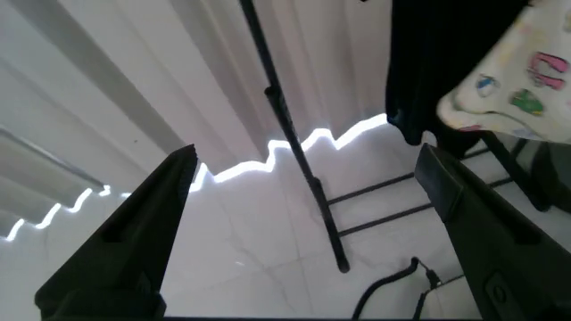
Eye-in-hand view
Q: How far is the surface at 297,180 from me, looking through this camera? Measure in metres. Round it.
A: 1.28
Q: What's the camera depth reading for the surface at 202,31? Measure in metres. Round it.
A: 0.89
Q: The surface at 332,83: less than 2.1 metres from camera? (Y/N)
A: Y
